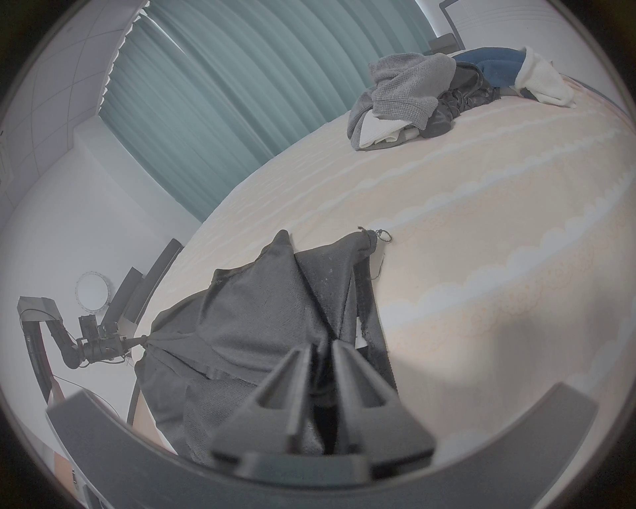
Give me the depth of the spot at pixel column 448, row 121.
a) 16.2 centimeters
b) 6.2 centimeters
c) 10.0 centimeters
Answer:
a
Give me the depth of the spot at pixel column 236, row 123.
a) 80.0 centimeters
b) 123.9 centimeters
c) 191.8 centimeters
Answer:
b
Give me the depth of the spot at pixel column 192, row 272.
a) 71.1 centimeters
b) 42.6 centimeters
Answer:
b
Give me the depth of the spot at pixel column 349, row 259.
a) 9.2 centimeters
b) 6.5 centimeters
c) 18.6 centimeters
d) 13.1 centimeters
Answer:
d
